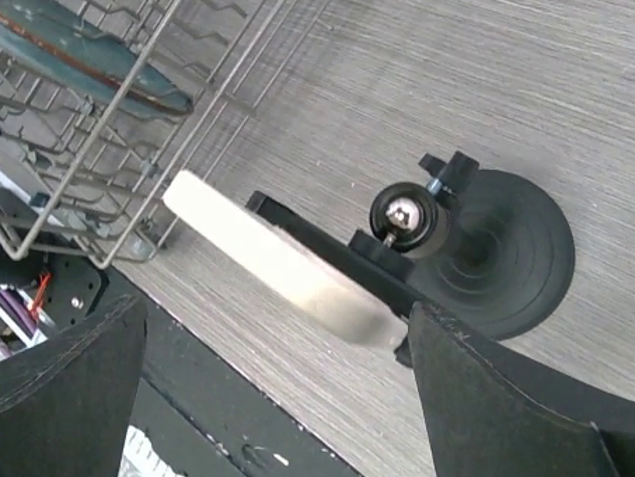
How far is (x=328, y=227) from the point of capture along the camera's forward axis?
0.42 metres

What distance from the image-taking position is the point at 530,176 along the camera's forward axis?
0.36 meters

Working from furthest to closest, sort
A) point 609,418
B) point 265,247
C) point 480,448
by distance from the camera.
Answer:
point 265,247, point 480,448, point 609,418

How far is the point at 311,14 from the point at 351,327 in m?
0.36

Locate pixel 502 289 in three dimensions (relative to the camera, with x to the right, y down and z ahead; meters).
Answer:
(0.115, 0.032, 0.349)

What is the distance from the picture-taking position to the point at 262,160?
44.8cm

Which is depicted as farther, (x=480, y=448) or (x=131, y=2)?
(x=131, y=2)

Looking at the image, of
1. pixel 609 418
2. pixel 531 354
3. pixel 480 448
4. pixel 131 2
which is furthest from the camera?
pixel 131 2

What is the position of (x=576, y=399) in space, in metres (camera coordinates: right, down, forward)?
(0.038, 0.023, 0.081)

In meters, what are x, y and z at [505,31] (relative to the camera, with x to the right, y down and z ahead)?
(0.127, -0.140, 0.380)

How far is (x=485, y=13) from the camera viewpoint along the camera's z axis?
0.39 meters

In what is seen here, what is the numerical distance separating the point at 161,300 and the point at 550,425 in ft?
1.43

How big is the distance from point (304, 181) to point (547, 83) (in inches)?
7.12

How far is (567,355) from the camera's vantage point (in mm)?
340

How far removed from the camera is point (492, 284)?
352 mm

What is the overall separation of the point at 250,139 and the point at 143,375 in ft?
0.74

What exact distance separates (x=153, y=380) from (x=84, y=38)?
11.46 inches

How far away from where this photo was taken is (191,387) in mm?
449

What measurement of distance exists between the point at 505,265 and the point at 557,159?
0.08m

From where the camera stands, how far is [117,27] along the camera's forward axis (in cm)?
51.9

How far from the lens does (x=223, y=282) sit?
0.45 meters

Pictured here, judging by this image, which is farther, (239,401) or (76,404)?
(239,401)

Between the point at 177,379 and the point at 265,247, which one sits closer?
the point at 265,247
